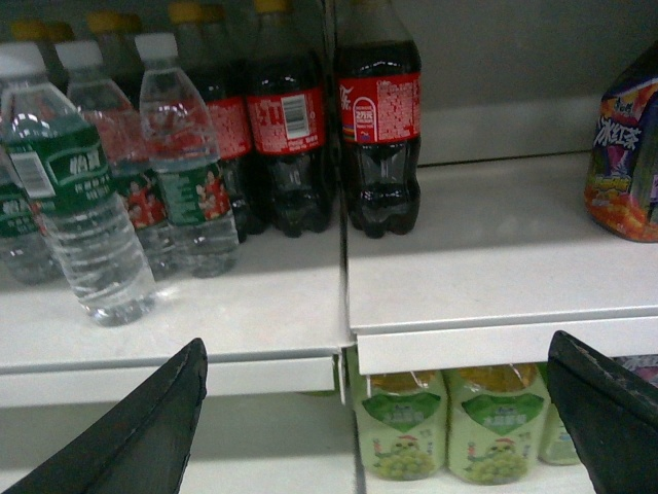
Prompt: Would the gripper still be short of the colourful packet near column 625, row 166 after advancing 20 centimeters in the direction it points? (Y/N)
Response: Y

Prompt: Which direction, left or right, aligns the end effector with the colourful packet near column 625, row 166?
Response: right

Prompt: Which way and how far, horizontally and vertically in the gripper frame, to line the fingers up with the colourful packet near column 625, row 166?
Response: 24.6 centimeters to the right and 4.4 centimeters down

